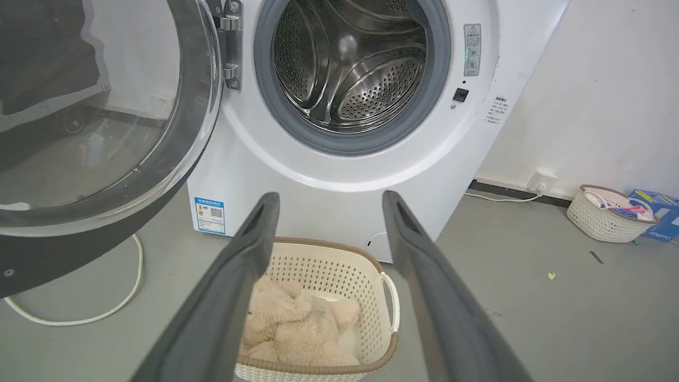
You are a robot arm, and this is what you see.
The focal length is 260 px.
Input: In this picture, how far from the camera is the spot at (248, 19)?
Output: 415 millimeters.
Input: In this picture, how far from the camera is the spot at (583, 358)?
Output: 601 millimeters.
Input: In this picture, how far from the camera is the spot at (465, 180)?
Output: 541 millimeters.
